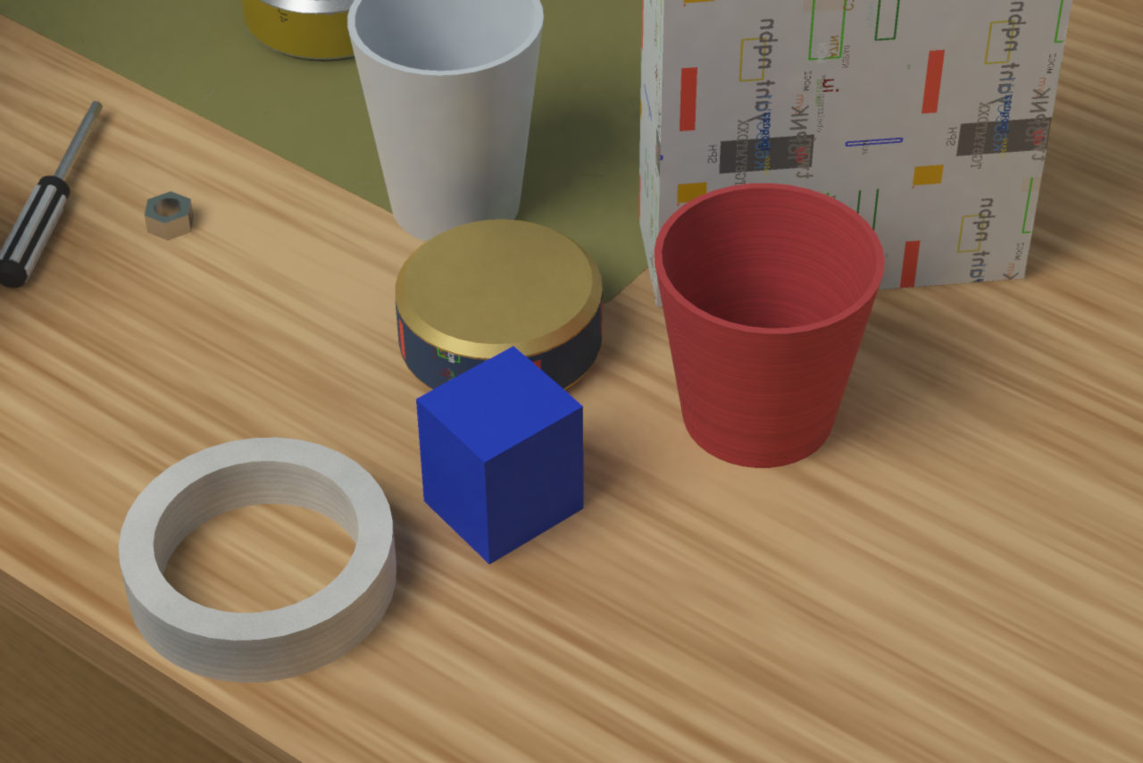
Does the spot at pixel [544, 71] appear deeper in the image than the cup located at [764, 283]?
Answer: yes
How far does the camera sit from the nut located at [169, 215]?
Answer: ~1015 mm
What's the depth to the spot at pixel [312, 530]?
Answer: ~878 mm
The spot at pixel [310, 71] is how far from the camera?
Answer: ~1092 mm
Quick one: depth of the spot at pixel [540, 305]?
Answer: ~917 mm
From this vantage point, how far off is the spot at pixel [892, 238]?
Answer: ~955 mm
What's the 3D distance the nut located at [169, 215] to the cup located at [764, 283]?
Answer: ~277 mm
